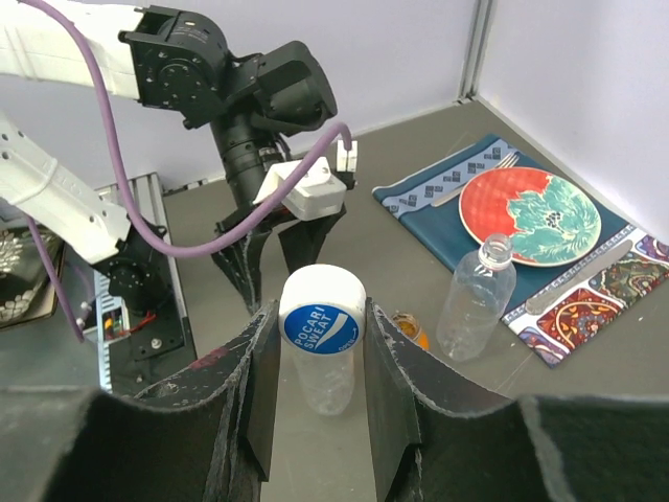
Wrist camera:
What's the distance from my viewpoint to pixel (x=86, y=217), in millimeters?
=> 465
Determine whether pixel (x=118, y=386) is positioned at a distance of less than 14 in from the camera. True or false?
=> False
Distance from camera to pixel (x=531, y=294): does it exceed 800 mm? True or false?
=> False
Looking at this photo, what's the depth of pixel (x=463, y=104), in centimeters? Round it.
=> 91
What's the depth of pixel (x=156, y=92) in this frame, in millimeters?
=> 340
